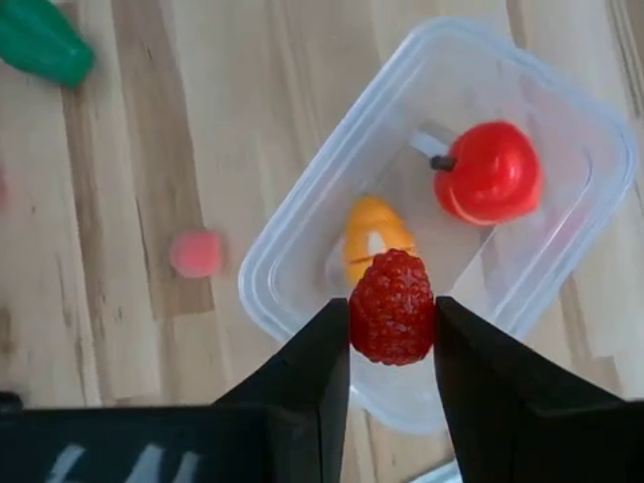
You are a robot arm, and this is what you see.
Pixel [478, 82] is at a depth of 0.276 m.
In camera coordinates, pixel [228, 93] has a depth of 0.298 m.
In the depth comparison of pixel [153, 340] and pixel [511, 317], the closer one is pixel [511, 317].
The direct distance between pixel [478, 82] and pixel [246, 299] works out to 0.201 m.
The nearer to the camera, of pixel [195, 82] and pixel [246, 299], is pixel [246, 299].
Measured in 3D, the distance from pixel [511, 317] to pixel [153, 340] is 0.228 m.
